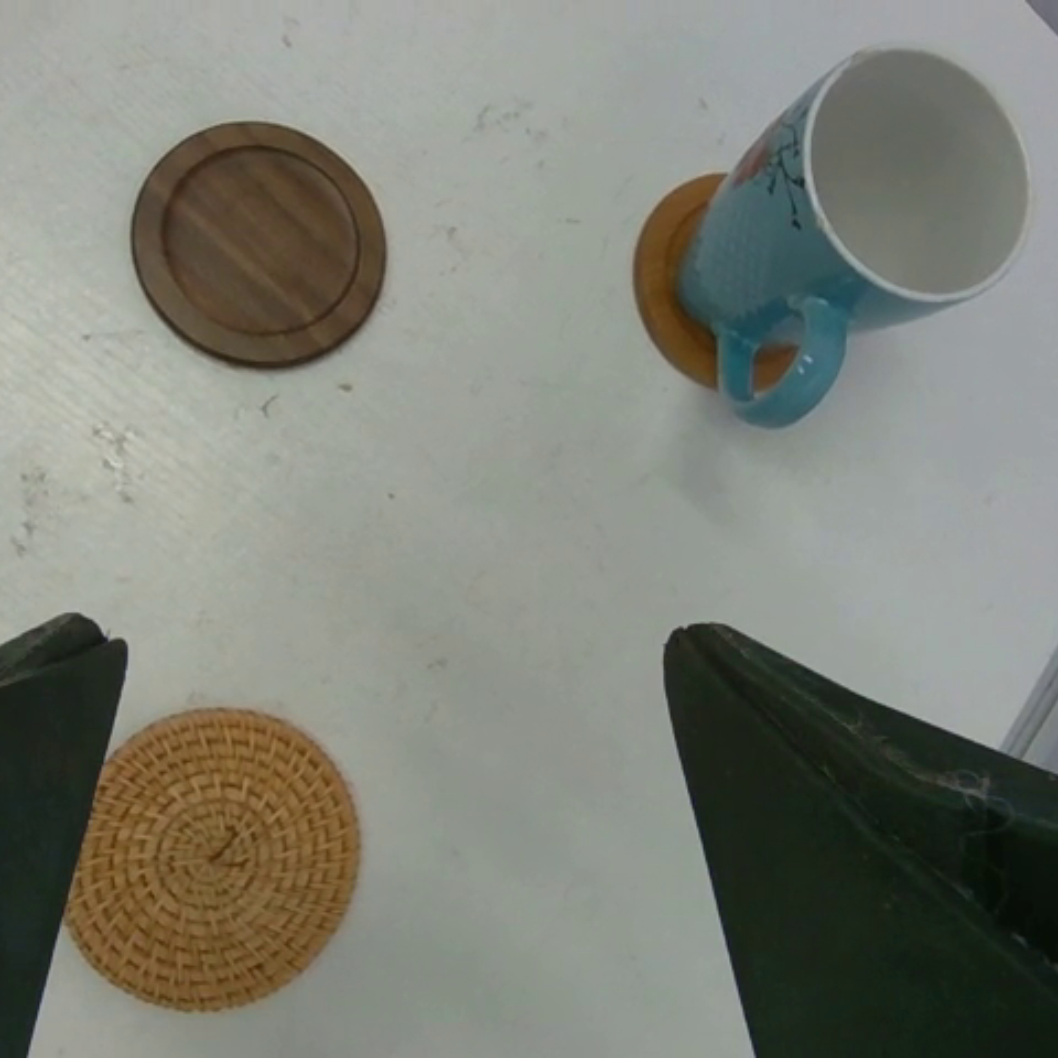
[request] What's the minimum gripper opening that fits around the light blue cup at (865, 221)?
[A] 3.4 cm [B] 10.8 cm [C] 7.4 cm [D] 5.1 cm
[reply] [C]
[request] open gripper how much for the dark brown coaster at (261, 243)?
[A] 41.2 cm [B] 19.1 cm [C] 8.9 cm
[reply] [C]
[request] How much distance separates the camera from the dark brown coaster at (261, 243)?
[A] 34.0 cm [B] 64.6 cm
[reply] [A]
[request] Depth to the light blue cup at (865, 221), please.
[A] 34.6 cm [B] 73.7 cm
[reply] [A]
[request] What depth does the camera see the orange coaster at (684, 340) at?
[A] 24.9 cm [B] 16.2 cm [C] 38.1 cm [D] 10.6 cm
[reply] [C]
